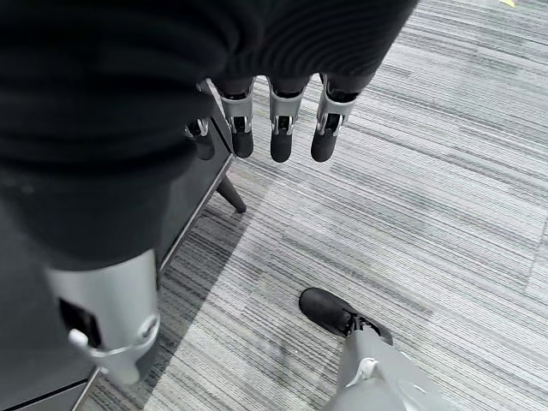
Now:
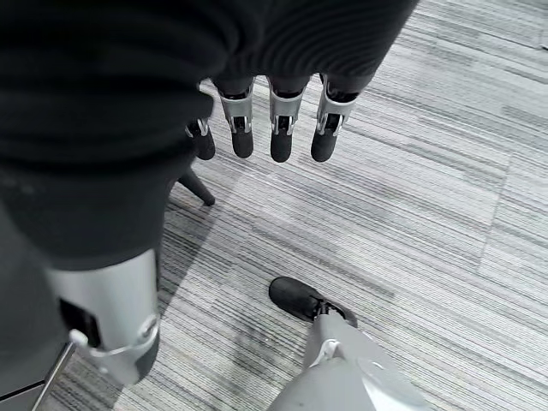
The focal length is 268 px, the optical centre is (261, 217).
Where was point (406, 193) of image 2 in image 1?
[446, 205]
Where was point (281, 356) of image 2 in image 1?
[310, 370]
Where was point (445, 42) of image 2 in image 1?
[487, 50]
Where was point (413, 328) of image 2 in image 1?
[453, 349]
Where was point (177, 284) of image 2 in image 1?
[208, 290]
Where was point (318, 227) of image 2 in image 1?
[351, 238]
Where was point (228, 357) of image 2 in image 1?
[256, 366]
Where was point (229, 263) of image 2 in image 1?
[259, 271]
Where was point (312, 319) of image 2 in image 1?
[345, 334]
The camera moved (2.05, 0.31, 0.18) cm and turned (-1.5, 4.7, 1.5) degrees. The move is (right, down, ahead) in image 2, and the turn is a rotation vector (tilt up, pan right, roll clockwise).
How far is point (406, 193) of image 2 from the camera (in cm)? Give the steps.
Same point in image 1: (446, 205)
Lens distortion: small
With the camera's turn undone = (446, 205) rotated by (1.5, -4.7, -1.5) degrees = (415, 194)
Shift in x = 415 − 406 = 9 px, too small to triangulate
Estimated depth ≈ 60.0 cm
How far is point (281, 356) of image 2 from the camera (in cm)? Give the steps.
Same point in image 1: (310, 370)
Lens distortion: small
With the camera's turn undone = (310, 370) rotated by (1.5, -4.7, -1.5) degrees = (291, 358)
Shift in x = 291 − 281 = 10 px
Pixels from centre = 291 − 261 = 30 px
Depth = (focal length × move right − pixels from centre × move ahead) ÷ shift = (268 × 2.05 − 30 × 0.18) ÷ 10 = (549.4 − 5.4) ÷ 10 = 544 ÷ 10 = 54.4 cm
